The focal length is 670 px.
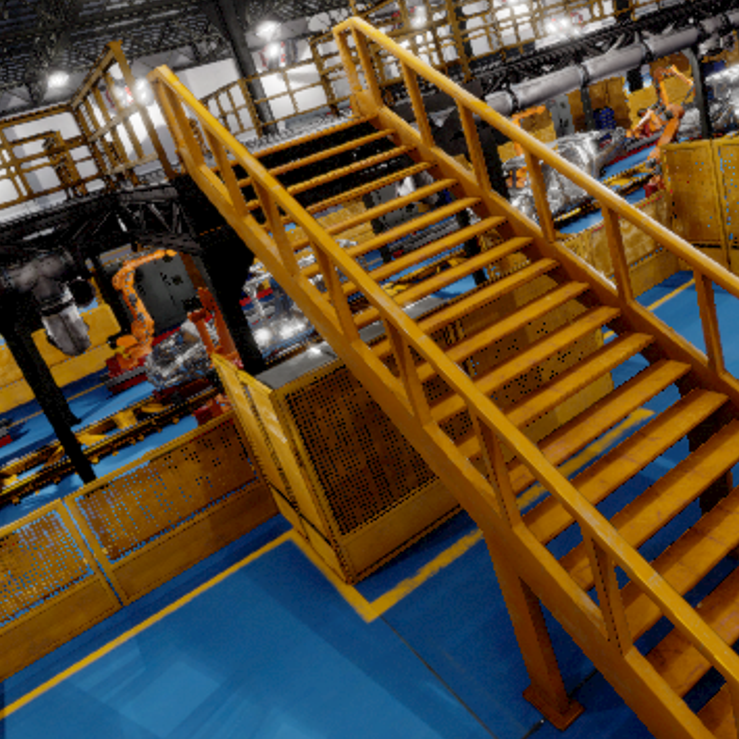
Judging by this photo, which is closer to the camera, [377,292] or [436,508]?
[377,292]

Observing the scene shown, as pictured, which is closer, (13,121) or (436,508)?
(436,508)

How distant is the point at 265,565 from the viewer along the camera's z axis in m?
7.77

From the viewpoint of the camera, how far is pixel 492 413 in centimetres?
373

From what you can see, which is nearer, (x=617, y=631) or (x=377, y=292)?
(x=617, y=631)

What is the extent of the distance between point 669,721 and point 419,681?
2.47 meters

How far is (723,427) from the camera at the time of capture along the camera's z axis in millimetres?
4845

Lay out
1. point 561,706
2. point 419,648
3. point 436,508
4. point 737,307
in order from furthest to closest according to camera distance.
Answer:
point 737,307 → point 436,508 → point 419,648 → point 561,706

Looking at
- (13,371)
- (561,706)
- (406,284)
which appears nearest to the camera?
(561,706)

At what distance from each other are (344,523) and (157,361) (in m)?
8.11

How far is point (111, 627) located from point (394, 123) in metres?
6.28

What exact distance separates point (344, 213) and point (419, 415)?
53.7ft

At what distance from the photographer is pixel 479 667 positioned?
5517mm

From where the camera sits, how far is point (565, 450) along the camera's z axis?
4.58 m

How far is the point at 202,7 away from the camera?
18.1 m

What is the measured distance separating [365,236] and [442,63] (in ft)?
41.7

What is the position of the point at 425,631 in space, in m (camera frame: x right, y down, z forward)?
(0.53, 2.30, 6.06)

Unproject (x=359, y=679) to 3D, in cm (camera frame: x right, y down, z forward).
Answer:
(-5, 259, 585)

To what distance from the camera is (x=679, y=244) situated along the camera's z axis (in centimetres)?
461

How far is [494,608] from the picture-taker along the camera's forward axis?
236 inches

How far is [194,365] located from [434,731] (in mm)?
9035

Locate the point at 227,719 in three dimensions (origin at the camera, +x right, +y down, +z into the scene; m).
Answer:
(-1.16, 2.93, 5.99)

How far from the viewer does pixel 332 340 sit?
5.38 metres
